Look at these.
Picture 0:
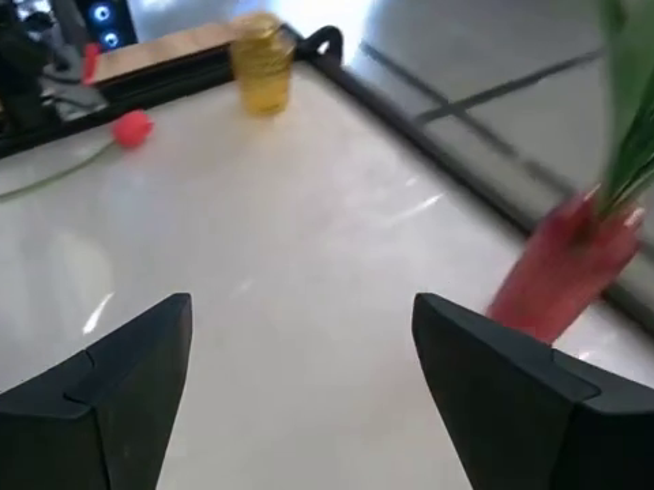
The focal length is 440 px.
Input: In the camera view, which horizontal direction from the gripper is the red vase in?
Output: right
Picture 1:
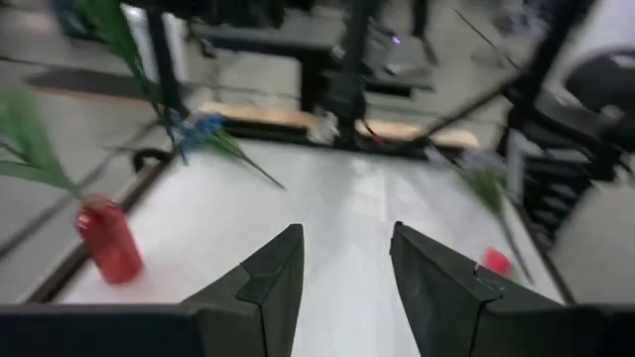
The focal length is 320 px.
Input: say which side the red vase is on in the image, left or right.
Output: left
